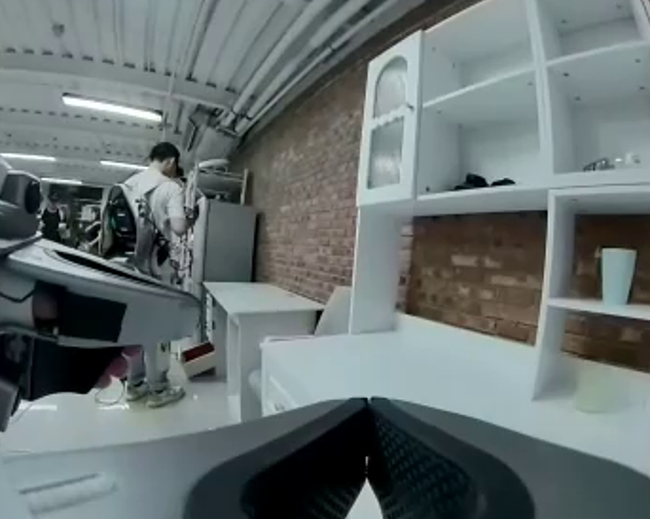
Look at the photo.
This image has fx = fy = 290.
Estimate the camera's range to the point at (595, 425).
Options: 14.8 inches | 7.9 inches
14.8 inches
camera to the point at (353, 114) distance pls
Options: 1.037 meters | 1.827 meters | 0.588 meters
1.827 meters
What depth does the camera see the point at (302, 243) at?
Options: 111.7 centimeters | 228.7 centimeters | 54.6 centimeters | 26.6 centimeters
228.7 centimeters
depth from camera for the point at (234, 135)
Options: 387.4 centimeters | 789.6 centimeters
387.4 centimeters
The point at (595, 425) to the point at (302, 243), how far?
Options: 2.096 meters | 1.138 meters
2.096 meters
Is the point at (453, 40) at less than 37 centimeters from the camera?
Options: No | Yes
No
